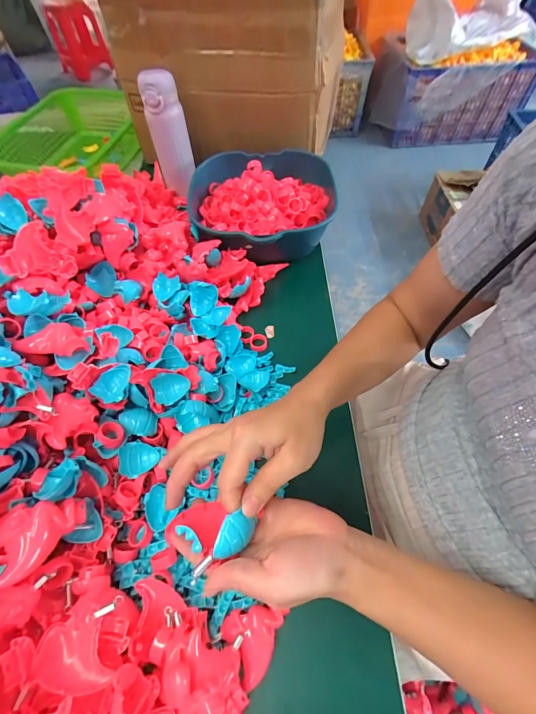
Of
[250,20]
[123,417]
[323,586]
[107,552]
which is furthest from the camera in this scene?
[250,20]

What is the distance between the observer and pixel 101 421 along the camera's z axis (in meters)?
0.39

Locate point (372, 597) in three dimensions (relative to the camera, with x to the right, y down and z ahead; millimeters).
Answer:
(77, 178, 243)

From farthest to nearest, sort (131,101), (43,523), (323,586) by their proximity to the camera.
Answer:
(131,101) > (43,523) > (323,586)

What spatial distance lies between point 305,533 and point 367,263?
1557 mm

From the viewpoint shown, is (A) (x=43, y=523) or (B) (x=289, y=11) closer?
(A) (x=43, y=523)

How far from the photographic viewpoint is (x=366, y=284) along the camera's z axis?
1.57 meters

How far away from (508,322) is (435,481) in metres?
0.18

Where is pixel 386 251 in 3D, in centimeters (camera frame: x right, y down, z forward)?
(60.8, -54.3, 168.1)

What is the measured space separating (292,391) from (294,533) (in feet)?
0.40

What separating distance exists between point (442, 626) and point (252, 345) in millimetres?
369

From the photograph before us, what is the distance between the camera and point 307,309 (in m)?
0.53

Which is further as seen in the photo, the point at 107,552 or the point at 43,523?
the point at 107,552

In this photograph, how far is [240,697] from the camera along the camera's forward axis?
0.923 feet

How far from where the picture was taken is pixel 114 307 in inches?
18.54

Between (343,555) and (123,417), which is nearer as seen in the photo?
(343,555)

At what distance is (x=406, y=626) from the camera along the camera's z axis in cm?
24.5

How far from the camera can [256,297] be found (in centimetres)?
53.6

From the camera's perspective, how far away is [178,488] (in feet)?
0.87

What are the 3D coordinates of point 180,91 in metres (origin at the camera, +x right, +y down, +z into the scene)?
(-0.167, -0.509, 0.627)

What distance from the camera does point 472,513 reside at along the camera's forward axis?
0.31 meters

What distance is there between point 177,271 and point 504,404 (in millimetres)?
442

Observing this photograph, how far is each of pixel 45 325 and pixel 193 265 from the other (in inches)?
8.24
